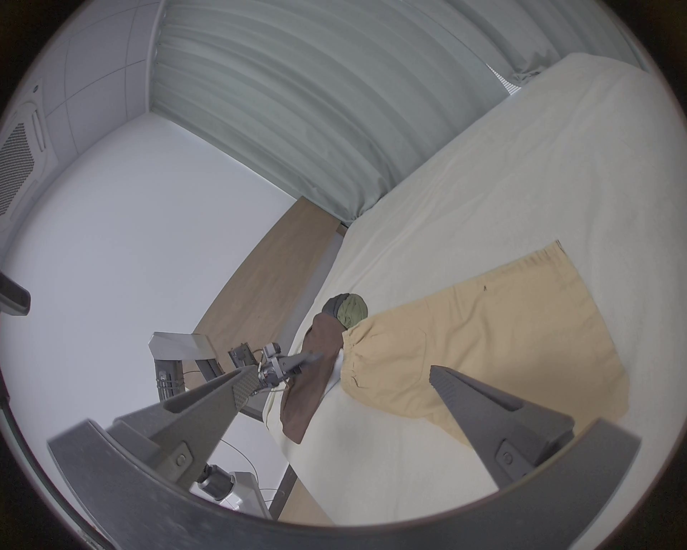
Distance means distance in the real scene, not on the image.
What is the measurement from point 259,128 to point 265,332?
4.547 ft

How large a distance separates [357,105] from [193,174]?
125.2 cm

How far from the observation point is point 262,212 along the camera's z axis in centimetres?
124.7

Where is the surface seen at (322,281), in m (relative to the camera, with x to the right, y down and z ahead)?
(-0.137, 0.037, 1.236)

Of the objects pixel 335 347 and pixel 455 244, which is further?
pixel 335 347

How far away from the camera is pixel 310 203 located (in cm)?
144.0

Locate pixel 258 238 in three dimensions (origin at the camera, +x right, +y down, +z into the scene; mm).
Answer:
(-560, -246, 1157)

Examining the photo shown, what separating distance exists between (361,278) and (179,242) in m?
1.085

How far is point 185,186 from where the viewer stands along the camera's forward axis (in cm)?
100.1

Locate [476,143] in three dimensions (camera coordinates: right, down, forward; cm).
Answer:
(53.0, -52.1, 53.4)

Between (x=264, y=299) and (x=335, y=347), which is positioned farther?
(x=264, y=299)

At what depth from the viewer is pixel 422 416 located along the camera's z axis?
0.683ft

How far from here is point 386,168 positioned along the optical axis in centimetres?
109.8

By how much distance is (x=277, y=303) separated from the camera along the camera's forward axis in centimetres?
103.3

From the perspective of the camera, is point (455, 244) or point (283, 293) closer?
point (455, 244)

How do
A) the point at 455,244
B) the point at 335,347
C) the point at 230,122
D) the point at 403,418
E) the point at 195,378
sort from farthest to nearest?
the point at 230,122, the point at 195,378, the point at 335,347, the point at 455,244, the point at 403,418

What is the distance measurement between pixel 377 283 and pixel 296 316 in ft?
2.073

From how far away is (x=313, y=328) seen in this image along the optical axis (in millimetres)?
679

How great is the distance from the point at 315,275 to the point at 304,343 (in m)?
0.618

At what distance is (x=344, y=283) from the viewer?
2.770 feet

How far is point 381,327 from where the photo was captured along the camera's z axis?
0.400 meters

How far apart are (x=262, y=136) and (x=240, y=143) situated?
24.0cm

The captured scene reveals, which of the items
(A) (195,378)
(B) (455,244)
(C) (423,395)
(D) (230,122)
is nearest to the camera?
(C) (423,395)
